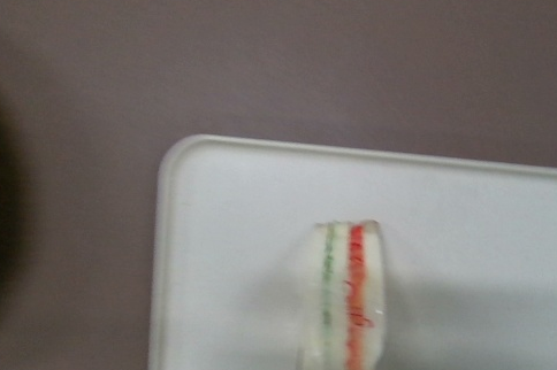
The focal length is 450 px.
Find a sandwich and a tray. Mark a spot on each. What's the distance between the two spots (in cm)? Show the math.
Sandwich: pixel (343, 331), depth ≈ 28.6 cm
Tray: pixel (521, 275), depth ≈ 33.1 cm
Offset in the image plane ≈ 13.9 cm
Depth offset = 33.1 - 28.6 = 4.5 cm
Distance = √(offset in the image plane² + depth offset²) = √(13.9² + 4.5²) = 14.6 cm
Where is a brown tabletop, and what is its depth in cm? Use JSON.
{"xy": [291, 45], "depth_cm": 32.5}
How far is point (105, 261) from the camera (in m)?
0.351
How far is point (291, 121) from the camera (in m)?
0.330
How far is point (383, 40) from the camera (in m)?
0.320
